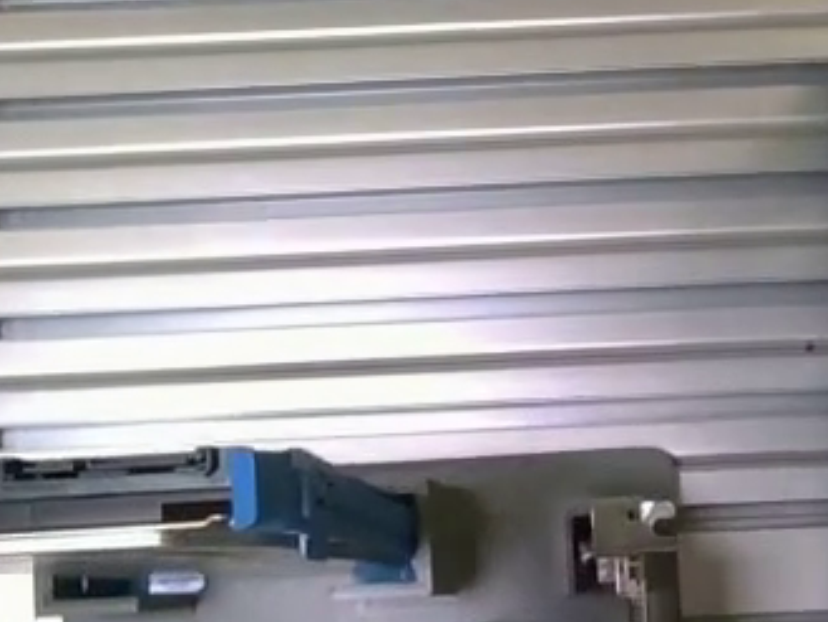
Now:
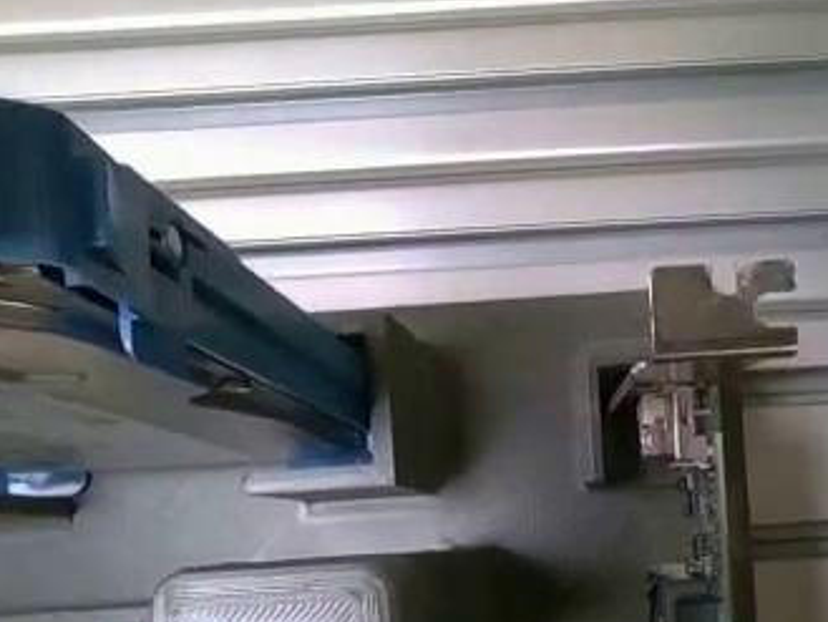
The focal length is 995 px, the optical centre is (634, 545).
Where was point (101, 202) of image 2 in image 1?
[304, 488]
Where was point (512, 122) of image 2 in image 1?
[514, 325]
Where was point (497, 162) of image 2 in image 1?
[503, 353]
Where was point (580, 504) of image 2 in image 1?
[559, 607]
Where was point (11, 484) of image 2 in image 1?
[152, 584]
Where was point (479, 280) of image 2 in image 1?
[489, 438]
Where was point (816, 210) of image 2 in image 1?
[732, 390]
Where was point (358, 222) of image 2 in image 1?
[402, 395]
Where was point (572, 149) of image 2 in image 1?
[557, 345]
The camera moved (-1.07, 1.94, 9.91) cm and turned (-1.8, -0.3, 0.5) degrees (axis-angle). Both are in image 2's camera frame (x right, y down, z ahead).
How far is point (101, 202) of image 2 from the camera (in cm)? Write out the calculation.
In image 1: (304, 488)
Lens distortion: small
With the camera's turn undone = (304, 488) rotated by (1.8, 0.3, -0.5) degrees = (308, 460)
Shift in y = 460 - 202 = 258 px
Pixels from centre = 460 - 545 = -85 px
Depth = (focal length * move down - pixels from centre * move ahead) / shift = (995 * 1.94 - (-85) * 9.91) / 258 = (1930.3 - (-842.35)) / 258 = 2772.65 / 258 = 10.7 cm
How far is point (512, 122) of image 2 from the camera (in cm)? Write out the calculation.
In image 1: (514, 325)
Lens distortion: small
With the camera's turn undone = (514, 325) rotated by (1.8, 0.3, -0.5) degrees = (516, 293)
Shift in y = 293 - 122 = 171 px
Pixels from centre = 293 - 545 = -252 px
Depth = (focal length * move down - pixels from centre * move ahead) / shift = (995 * 1.94 - (-252) * 9.91) / 171 = (1930.3 - (-2497.32)) / 171 = 4427.62 / 171 = 25.9 cm
